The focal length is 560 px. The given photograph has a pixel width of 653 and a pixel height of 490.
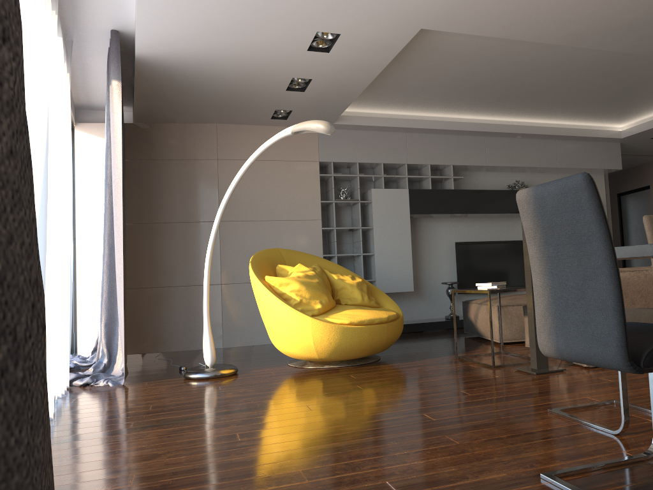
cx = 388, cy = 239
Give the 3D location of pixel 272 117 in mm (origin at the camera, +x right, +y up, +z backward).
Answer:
(-1285, 1361, -6245)

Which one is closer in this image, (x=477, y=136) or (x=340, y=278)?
(x=340, y=278)

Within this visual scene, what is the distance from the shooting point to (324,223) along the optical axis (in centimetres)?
701

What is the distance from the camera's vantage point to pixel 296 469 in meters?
2.08

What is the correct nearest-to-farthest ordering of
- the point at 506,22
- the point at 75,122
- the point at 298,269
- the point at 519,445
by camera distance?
the point at 519,445
the point at 506,22
the point at 298,269
the point at 75,122

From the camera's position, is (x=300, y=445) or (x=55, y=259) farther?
(x=55, y=259)

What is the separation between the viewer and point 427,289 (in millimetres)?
7440

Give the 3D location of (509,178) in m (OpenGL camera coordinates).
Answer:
(1.73, 0.86, -8.01)

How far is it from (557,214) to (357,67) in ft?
11.5

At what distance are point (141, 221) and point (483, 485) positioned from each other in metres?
5.27

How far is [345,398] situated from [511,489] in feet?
5.30

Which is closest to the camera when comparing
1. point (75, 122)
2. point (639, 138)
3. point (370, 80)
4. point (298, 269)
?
point (298, 269)

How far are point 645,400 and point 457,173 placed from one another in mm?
5185

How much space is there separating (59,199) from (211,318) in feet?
9.00

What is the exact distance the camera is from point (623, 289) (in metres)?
3.90

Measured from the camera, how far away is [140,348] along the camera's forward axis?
19.6 ft

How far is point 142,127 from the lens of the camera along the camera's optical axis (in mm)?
6147

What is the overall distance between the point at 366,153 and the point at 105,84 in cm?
291

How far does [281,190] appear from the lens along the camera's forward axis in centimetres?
649

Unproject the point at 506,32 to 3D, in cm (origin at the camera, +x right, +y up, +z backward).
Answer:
(90, 157, -426)

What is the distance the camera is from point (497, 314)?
525 cm

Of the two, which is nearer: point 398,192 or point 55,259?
point 55,259

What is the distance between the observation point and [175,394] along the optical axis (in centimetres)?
364
